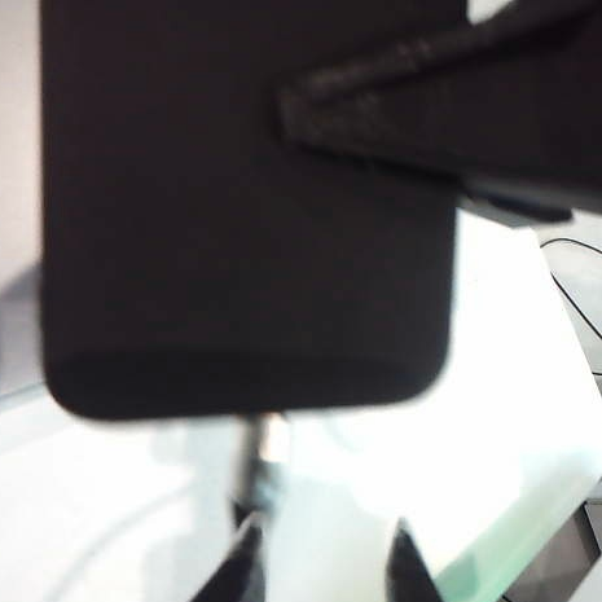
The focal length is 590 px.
three-part TCP move to the big black phone at (246, 194): Left 17 mm, up 46 mm, forward 40 mm
